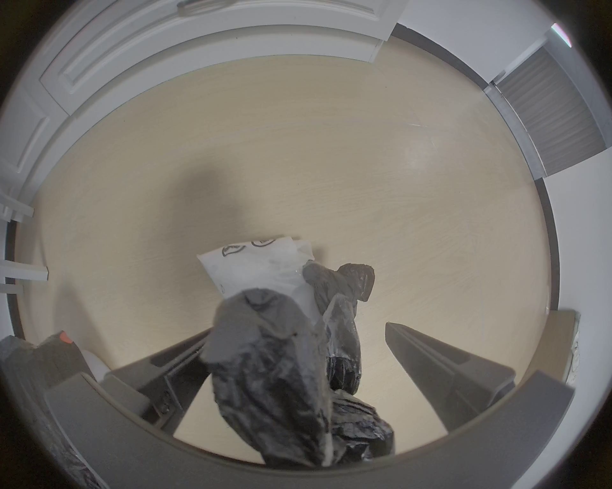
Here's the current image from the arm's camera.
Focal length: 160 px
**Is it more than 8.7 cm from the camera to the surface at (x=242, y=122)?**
yes

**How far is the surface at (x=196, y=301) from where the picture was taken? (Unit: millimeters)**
163 mm

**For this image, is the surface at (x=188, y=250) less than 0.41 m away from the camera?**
yes

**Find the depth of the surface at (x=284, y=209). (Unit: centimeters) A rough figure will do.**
19 cm

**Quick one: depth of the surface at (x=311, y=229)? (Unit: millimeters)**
196 mm

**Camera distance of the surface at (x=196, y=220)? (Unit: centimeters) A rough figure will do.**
18 cm

